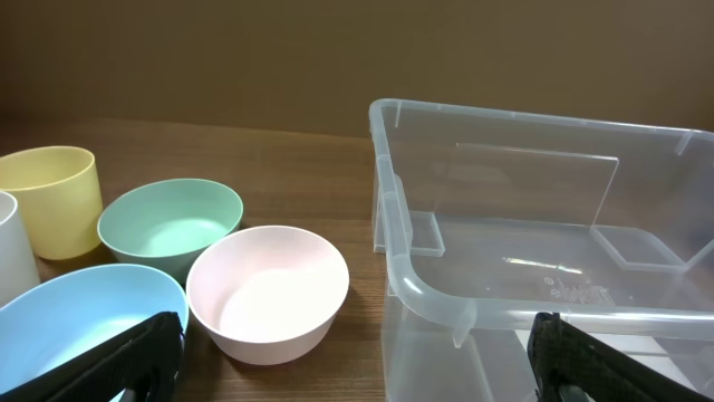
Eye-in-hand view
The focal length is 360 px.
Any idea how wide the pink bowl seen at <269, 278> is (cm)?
roughly 11.5 centimeters
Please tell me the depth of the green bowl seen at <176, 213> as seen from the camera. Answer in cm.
Depth: 37.6 centimeters.
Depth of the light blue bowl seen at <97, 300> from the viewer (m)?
That's 0.264 meters.
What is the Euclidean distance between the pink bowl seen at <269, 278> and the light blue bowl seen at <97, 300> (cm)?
It comes to 12.7 centimeters.
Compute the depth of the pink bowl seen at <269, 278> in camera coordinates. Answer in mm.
I'd estimate 322 millimeters.
